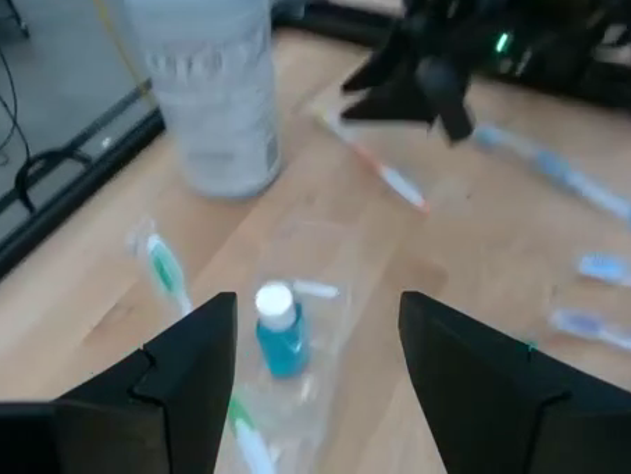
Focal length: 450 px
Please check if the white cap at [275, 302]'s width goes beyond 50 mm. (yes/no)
No.

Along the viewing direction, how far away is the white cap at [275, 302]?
10.6 in.

